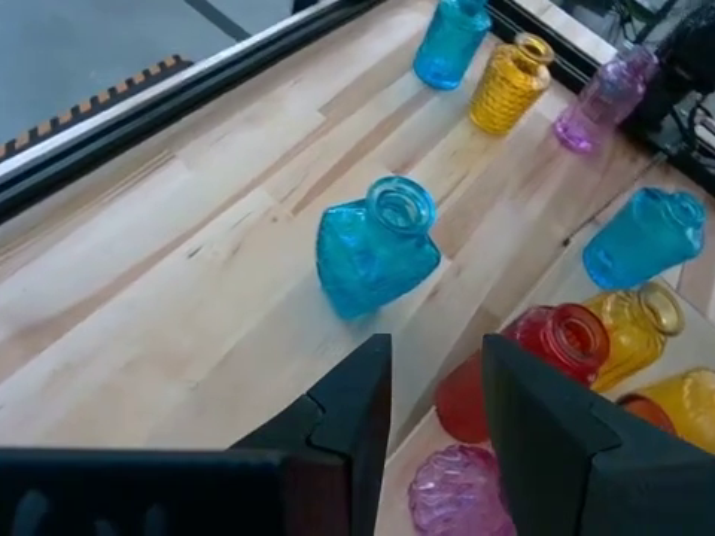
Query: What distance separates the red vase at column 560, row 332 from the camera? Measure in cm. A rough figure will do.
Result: Its depth is about 24 cm.
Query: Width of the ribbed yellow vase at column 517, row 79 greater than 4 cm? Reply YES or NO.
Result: YES
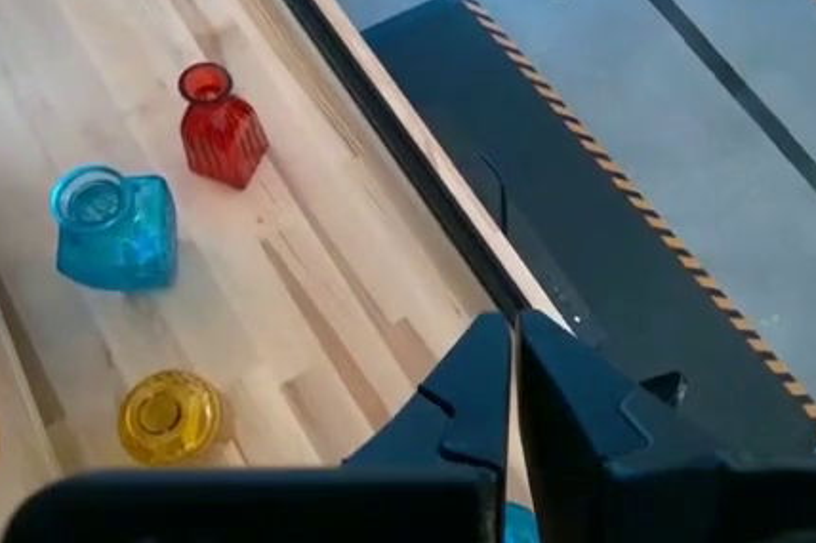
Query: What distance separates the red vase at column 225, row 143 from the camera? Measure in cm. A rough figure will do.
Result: Its depth is about 48 cm.
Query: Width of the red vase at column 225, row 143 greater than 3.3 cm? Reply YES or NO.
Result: YES
